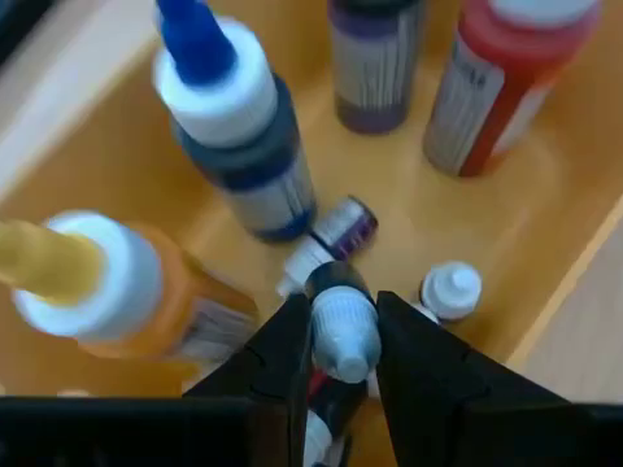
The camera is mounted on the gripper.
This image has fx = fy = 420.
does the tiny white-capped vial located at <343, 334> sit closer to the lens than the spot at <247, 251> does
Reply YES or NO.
YES

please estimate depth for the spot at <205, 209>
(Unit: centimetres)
I'd say 18.7 centimetres.

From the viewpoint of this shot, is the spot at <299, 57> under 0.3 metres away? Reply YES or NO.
YES

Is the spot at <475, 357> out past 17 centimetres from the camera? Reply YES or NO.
NO

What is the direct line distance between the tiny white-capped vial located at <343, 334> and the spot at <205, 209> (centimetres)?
Close to 11.8 centimetres.

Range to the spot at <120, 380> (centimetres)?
Looks like 13.2 centimetres.

